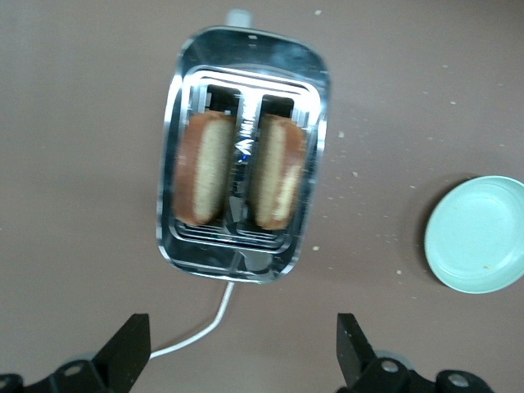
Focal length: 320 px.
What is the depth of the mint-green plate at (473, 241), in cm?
54.5
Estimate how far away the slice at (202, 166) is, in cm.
28.1
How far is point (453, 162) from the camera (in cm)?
50.4
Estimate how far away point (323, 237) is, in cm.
51.6
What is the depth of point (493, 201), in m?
0.516
